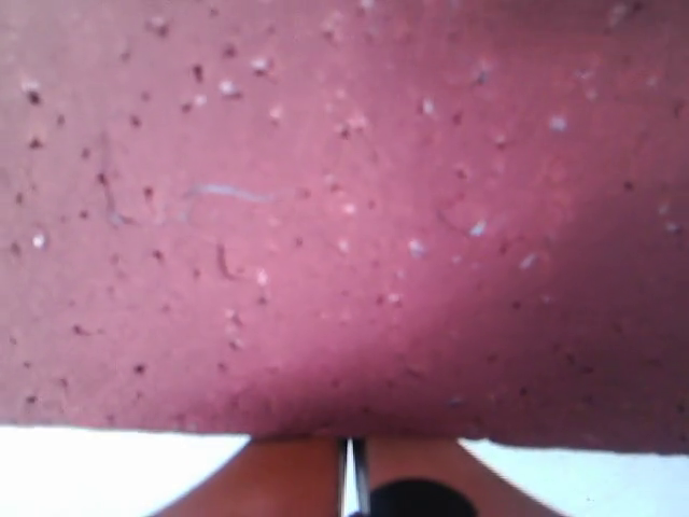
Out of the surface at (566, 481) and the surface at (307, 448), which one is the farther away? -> The surface at (566, 481).
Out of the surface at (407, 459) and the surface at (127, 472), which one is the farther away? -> The surface at (127, 472).
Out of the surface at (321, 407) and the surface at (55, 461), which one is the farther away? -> The surface at (55, 461).
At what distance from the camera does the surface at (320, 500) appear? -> 6.0 cm.
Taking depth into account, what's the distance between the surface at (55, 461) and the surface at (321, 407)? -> 16.1 cm.
